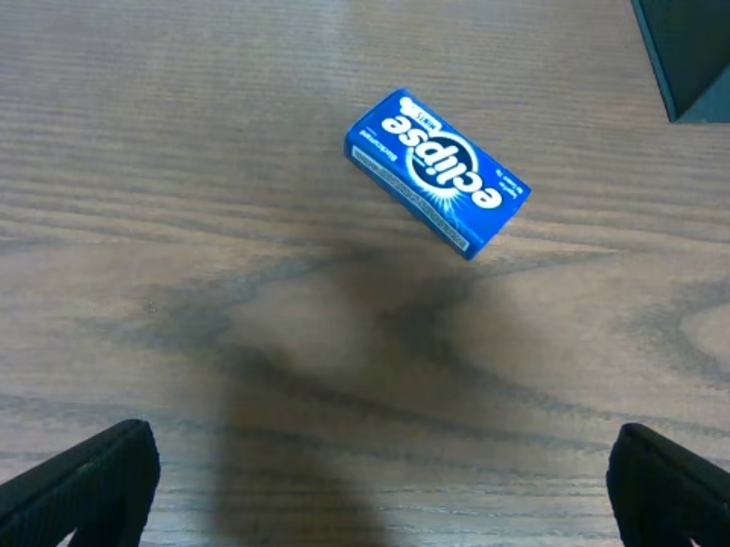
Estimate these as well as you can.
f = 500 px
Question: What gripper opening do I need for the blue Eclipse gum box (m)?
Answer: 0.04 m.

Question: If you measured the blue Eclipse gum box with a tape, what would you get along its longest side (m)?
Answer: 0.08 m.

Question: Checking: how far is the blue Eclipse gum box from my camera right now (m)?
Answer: 0.21 m.

